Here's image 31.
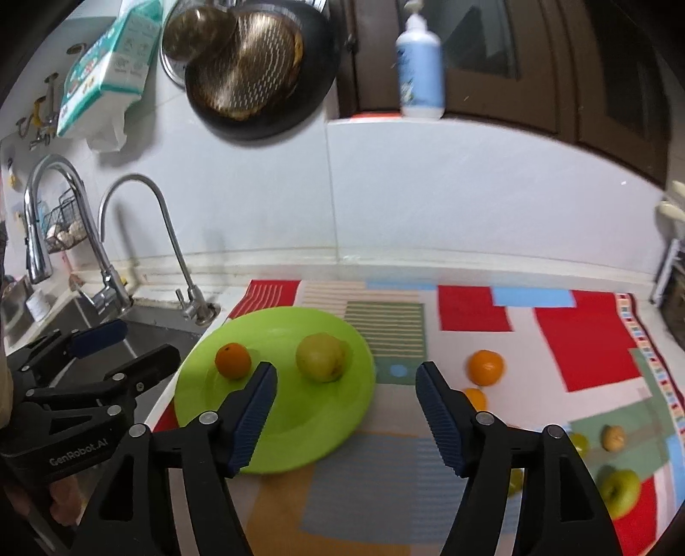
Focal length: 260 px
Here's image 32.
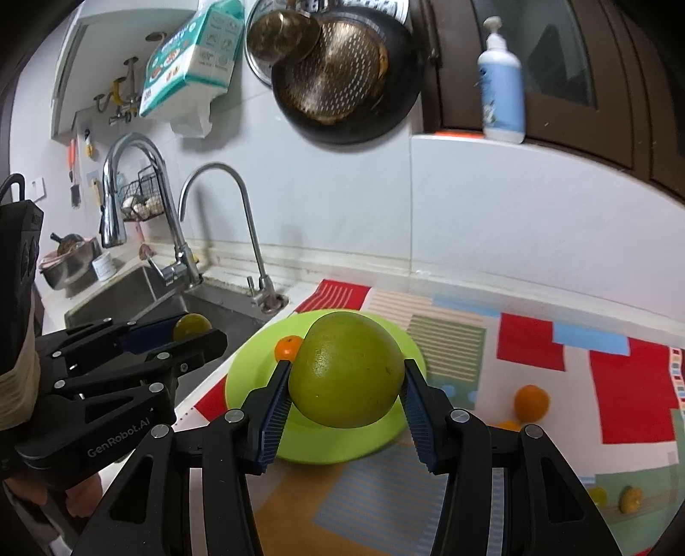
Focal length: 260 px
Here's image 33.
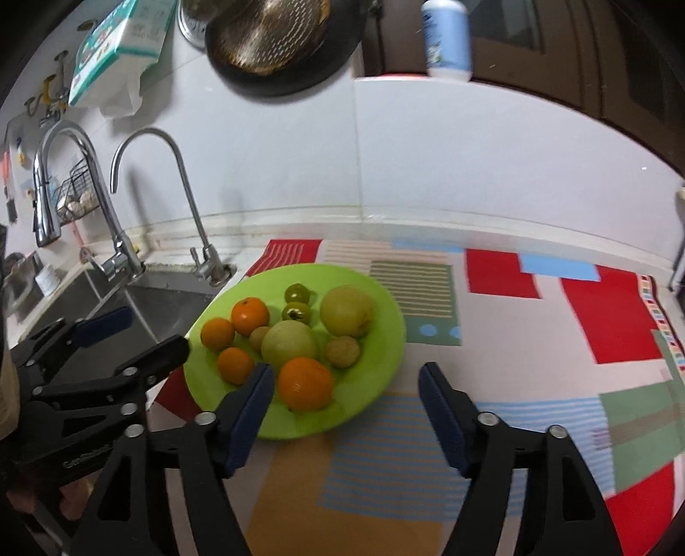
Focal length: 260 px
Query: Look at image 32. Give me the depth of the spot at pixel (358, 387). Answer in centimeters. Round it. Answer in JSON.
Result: {"estimate_cm": 8}
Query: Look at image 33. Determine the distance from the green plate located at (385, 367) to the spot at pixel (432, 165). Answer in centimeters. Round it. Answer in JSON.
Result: {"estimate_cm": 26}
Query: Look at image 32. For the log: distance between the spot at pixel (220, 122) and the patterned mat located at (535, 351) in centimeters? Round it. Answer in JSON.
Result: {"estimate_cm": 66}
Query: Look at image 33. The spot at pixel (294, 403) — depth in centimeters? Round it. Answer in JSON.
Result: {"estimate_cm": 16}
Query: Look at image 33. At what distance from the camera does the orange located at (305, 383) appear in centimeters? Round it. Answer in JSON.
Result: {"estimate_cm": 16}
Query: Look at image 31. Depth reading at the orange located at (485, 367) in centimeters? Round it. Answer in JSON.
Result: {"estimate_cm": 22}
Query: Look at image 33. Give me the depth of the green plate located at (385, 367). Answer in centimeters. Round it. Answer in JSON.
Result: {"estimate_cm": 20}
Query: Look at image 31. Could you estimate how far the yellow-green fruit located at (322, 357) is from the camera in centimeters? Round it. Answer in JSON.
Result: {"estimate_cm": 24}
